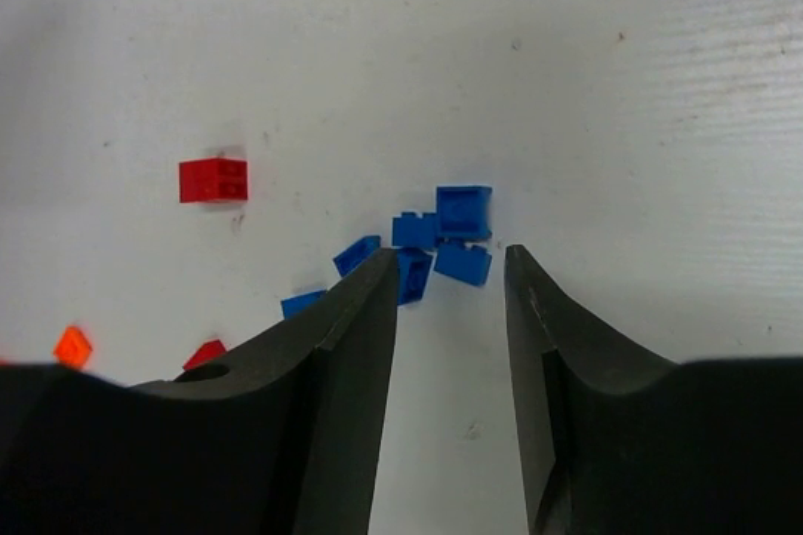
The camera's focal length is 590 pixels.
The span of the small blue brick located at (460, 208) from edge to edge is 0.7 inches.
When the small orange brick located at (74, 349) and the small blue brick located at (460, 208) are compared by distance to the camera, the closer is the small blue brick.
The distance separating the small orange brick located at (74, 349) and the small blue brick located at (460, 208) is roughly 7.9 inches.
